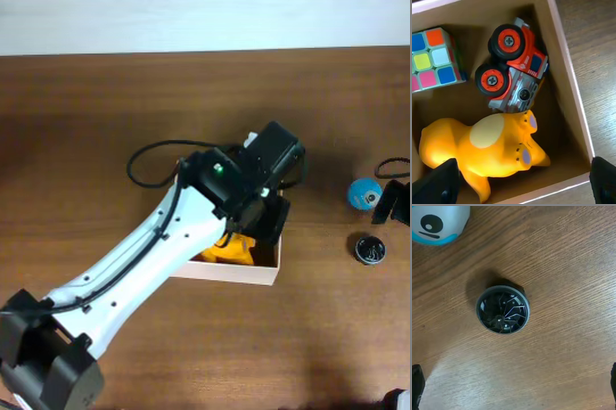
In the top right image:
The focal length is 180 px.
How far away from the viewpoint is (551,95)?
25.5 cm

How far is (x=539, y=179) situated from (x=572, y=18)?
20.9cm

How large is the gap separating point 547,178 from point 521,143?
0.152 feet

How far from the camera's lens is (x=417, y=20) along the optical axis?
16.7 cm

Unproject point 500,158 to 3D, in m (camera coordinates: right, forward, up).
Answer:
(-0.012, 0.177, -0.054)

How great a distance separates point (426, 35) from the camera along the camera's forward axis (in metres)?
0.19

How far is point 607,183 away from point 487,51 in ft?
0.71

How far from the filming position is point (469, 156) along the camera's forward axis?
186 mm

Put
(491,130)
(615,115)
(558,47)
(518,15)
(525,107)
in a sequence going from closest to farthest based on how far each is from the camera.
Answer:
(558,47) → (491,130) → (525,107) → (518,15) → (615,115)

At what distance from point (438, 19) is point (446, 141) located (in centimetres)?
12.3

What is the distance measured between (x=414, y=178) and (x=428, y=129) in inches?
2.03

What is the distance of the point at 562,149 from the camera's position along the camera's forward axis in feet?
0.82

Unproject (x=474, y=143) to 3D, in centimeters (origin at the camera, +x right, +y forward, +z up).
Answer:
(-3.9, 18.6, -4.2)

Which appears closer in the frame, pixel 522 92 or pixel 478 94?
pixel 522 92

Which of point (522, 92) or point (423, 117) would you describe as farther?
point (423, 117)

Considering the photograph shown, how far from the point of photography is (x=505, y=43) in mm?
190

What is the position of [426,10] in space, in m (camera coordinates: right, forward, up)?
(-0.070, 0.152, 0.073)

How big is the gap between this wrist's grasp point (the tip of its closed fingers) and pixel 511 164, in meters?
0.08

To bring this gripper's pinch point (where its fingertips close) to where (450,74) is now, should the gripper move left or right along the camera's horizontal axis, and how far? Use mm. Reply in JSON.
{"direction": "left", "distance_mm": 71}

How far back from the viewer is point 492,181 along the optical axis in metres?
0.23

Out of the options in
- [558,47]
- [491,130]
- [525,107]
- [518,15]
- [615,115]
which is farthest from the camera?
[615,115]

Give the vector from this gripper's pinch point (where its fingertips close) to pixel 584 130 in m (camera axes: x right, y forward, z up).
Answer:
(0.058, 0.067, 0.009)

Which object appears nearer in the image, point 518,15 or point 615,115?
point 518,15

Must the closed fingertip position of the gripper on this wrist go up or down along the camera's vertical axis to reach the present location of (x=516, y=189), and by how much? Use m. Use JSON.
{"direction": "down", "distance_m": 0.056}

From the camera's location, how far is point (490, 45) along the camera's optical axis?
0.20 metres

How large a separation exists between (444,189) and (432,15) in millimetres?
148

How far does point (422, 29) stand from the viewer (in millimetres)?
192
